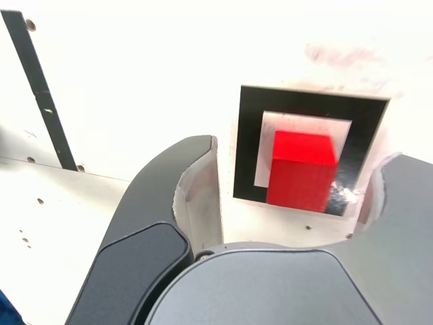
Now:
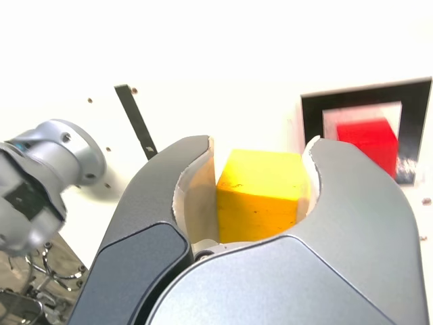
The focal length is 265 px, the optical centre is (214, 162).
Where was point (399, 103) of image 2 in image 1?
[349, 122]
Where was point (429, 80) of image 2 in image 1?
[385, 103]
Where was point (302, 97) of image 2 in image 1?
[243, 88]
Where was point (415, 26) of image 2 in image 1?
[385, 32]
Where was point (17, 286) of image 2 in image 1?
out of view
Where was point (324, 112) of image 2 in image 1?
[265, 113]
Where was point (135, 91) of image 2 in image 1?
[32, 27]
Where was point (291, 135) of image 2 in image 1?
[223, 133]
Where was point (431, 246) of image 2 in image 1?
hidden
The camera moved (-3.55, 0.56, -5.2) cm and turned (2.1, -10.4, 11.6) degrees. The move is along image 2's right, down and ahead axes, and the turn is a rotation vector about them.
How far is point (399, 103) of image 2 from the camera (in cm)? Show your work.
In image 1: (349, 122)
Lens distortion: small
With the camera's turn undone = (349, 122) rotated by (-2.1, 10.4, -11.6) degrees = (403, 93)
Shift in y = 93 - 103 = -10 px
Pixels from centre = 93 - 162 = -69 px
Depth = (focal length * move down - pixels from centre * move ahead) / shift = (265 * 0.56 - (-69) * (-5.2)) / (-10) = (148.4 - 358.8) / (-10) = -210.4 / (-10) = 21.0 cm
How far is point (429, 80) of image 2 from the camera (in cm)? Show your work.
In image 1: (385, 103)
Lens distortion: small
With the camera's turn undone = (385, 103) rotated by (-2.1, 10.4, -11.6) degrees = (443, 62)
Shift in y = 62 - 80 = -18 px
Pixels from centre = 62 - 162 = -100 px
Depth = (focal length * move down - pixels from centre * move ahead) / shift = (265 * 0.56 - (-100) * (-5.2)) / (-18) = (148.4 - 520) / (-18) = -371.6 / (-18) = 20.6 cm
